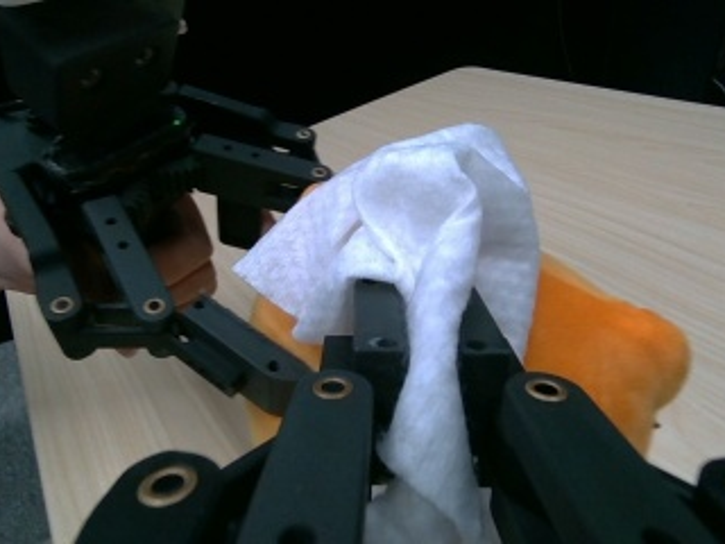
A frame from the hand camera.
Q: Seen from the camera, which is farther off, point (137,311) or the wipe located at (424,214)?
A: point (137,311)
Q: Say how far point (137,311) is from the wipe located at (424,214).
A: around 8.4 cm
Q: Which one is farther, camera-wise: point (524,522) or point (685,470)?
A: point (685,470)
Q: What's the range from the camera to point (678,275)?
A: around 28.8 cm
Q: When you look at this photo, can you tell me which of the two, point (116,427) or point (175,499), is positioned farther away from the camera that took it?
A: point (116,427)
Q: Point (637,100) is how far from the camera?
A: around 50.1 cm
